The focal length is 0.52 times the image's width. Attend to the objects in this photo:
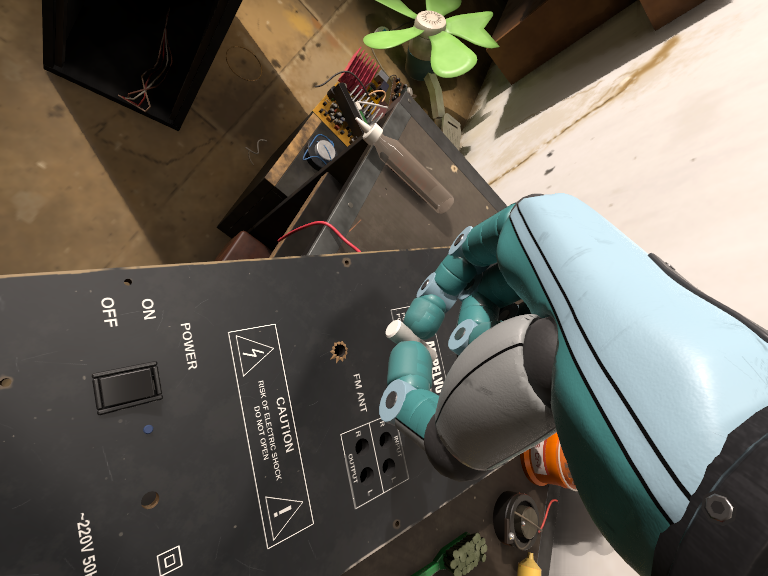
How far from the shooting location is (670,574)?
0.187 ft

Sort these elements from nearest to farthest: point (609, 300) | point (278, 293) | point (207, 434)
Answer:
point (609, 300), point (207, 434), point (278, 293)

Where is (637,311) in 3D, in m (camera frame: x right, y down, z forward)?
(0.048, 0.004, 0.078)

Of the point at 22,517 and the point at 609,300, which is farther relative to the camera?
the point at 22,517

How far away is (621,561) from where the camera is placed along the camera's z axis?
12.65 inches

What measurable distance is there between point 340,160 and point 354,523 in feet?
1.08

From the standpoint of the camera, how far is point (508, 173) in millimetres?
823

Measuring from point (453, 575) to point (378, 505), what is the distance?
114 millimetres

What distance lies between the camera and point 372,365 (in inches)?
8.81

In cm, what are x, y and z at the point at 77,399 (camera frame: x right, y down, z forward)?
(-10.7, 3.9, 14.3)

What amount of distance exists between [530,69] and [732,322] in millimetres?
1168

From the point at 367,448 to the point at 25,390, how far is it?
14.3cm

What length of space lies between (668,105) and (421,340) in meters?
0.64

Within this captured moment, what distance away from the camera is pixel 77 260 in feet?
1.79

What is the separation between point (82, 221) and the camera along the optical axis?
557mm

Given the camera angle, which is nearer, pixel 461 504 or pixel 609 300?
pixel 609 300

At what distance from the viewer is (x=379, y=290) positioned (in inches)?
9.35

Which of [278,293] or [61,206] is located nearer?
[278,293]

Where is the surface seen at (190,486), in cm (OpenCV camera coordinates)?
(-7.5, 7.7, 15.9)

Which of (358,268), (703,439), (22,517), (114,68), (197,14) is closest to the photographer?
(703,439)

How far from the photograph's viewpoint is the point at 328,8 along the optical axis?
93.1cm

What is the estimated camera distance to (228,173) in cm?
70.1

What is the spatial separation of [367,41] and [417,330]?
36.17 inches
